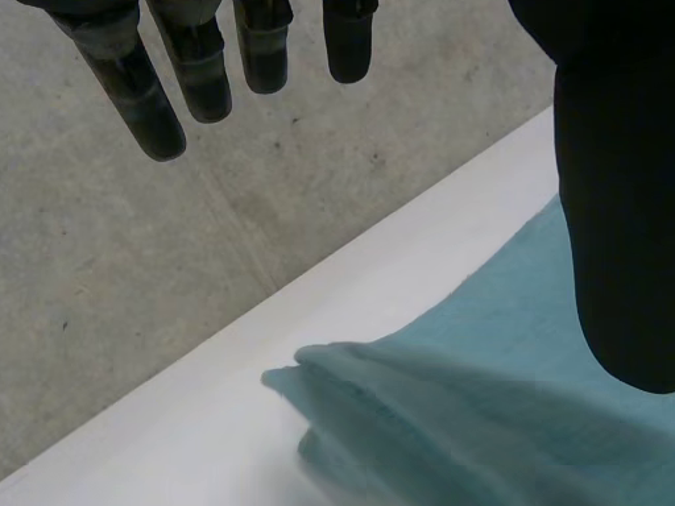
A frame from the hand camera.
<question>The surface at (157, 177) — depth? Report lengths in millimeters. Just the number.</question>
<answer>592</answer>
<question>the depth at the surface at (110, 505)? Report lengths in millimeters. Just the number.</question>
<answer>355</answer>
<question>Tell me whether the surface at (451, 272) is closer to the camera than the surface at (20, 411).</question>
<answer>Yes</answer>
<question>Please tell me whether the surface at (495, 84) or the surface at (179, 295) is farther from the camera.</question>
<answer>surface at (495, 84)</answer>
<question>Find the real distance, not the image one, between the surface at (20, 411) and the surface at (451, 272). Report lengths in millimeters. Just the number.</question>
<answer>462</answer>
